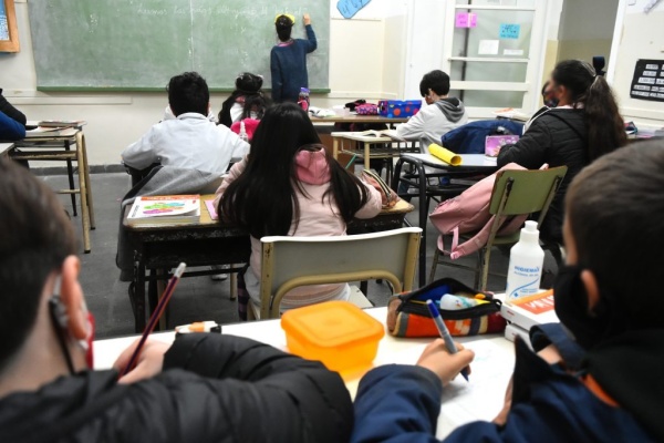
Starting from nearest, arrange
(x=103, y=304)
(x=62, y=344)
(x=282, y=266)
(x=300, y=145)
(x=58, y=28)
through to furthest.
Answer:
(x=62, y=344)
(x=282, y=266)
(x=300, y=145)
(x=103, y=304)
(x=58, y=28)

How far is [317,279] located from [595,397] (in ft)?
3.38

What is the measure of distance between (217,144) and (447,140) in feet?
5.61

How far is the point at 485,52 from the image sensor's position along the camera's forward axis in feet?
19.8

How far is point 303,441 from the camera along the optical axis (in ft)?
2.01

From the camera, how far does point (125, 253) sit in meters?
2.24

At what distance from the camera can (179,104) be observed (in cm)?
273

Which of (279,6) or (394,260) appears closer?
(394,260)

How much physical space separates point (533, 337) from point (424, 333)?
232mm

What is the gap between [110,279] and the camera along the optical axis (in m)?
3.13

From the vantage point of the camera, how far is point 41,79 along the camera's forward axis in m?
5.65

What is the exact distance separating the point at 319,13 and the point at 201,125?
4.15 m

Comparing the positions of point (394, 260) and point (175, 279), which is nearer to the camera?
point (175, 279)

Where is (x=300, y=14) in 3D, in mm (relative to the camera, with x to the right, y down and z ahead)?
(-367, -2399, 6234)

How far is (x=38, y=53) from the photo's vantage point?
5570mm

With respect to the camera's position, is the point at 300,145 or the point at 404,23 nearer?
the point at 300,145

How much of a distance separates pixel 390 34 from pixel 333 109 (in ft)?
5.14

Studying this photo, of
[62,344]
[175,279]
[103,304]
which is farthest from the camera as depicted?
[103,304]

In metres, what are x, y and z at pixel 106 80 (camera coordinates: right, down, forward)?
(-2.45, -1.53, 5.83)

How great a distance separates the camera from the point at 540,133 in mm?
2680

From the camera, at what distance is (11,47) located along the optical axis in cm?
544

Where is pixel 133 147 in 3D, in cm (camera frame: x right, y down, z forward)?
(-98, -36, 266)

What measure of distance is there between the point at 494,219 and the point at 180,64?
4643 millimetres
